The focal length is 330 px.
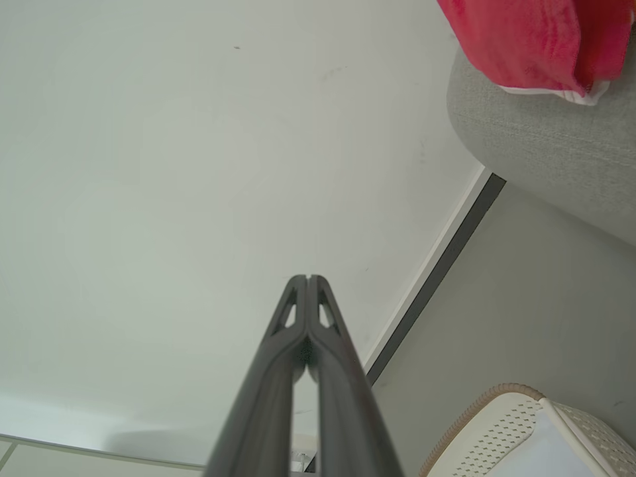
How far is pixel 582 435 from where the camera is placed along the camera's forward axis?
307mm

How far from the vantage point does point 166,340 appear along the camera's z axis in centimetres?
79.7

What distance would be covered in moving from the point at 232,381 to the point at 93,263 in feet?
1.536

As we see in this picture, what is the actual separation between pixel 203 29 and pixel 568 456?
0.810m

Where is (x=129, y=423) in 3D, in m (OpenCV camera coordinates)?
(-0.573, 0.560, 0.914)

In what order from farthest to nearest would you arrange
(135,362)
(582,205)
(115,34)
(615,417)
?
(135,362) → (115,34) → (615,417) → (582,205)

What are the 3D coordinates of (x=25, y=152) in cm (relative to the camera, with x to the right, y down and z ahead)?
(-54.5, -16.2, 58.6)

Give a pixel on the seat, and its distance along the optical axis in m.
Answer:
(603, 152), 0.202 m

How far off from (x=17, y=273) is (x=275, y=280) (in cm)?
57.3

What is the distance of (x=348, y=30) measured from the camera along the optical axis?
1.841 ft

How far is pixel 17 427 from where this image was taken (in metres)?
0.879

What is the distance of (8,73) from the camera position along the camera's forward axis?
1.744 feet

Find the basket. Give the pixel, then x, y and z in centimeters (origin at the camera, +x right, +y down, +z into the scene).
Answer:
(484, 424), at (23.0, 25.8, 42.7)

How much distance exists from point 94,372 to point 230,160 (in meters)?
0.695

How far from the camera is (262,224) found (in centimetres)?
69.0

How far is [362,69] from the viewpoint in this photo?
587 mm

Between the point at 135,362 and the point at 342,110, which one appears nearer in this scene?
the point at 342,110

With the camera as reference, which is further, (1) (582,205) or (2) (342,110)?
(2) (342,110)

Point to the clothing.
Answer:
[524,40]

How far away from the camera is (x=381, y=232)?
72.4 cm
